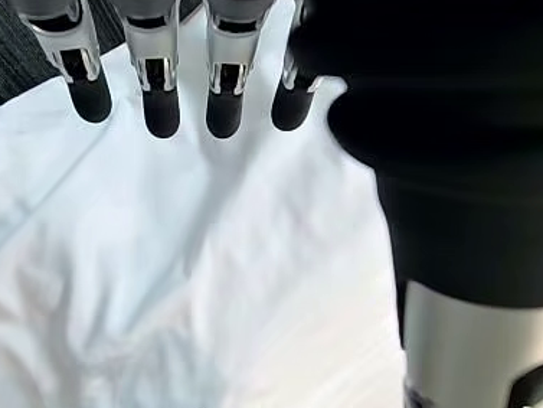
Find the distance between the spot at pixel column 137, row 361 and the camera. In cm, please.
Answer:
30.3 cm
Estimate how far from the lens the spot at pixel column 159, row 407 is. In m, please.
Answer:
0.304 m
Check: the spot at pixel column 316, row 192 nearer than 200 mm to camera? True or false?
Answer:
false
